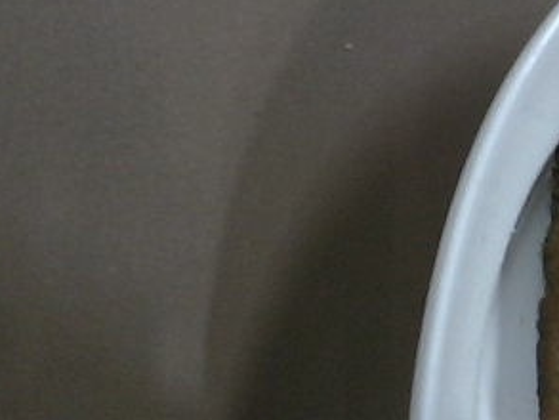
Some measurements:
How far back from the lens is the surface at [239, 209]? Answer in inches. I'd estimate 6.4 inches.
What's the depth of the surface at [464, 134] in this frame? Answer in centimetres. About 19.7 centimetres from the camera.
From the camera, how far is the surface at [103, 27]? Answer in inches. 5.8 inches or so.
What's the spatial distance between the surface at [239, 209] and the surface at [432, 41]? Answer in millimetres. Roughly 61 millimetres.
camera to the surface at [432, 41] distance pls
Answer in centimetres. Approximately 19.0 centimetres.
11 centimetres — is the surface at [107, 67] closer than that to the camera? no
